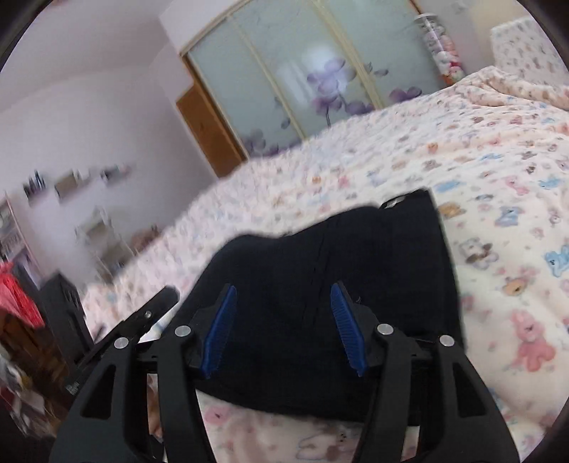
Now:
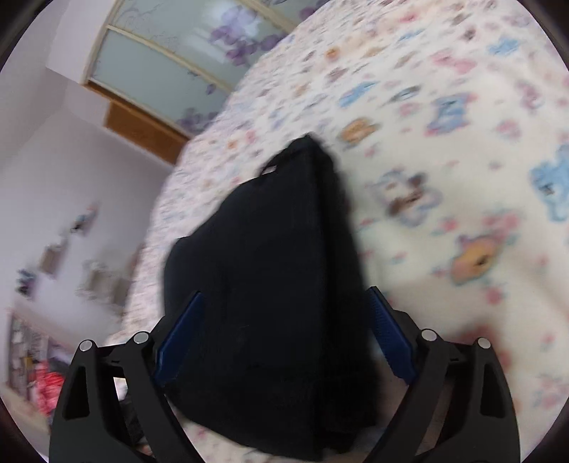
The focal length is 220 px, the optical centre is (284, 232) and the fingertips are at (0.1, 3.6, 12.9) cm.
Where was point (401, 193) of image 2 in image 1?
[476, 252]
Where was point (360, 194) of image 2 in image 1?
[451, 247]
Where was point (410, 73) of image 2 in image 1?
[489, 185]
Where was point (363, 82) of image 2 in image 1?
[455, 179]
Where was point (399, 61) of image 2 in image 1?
[482, 173]
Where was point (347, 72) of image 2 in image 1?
[442, 166]
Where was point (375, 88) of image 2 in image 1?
[463, 187]
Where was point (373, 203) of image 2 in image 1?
[459, 254]
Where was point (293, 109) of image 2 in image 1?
[393, 177]
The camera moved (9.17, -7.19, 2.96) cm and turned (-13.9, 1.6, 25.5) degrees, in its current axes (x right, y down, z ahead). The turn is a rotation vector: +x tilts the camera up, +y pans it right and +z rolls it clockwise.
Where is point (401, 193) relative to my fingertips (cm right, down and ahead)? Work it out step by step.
In image 1: (476, 252)
Lens distortion: too large to triangulate
Depth by eye: about 11.1 cm
Right of the camera: about 6.6 cm
Down from the camera: about -2.2 cm
Offset = (right, down, depth) - fingertips = (6.6, -2.2, 11.1) - (0.1, 3.6, 12.9) = (6.5, -5.8, -1.8) cm
Would closing now pinch that exact spot? no
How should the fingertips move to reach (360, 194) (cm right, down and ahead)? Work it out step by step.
In image 1: (451, 247)
Lens distortion: too large to triangulate
Depth by eye: about 13.6 cm
Right of the camera: about 5.0 cm
Down from the camera: about -2.5 cm
Offset = (right, down, depth) - fingertips = (5.0, -2.5, 13.6) - (0.1, 3.6, 12.9) = (4.9, -6.1, 0.7) cm
Would closing now pinch that exact spot? no
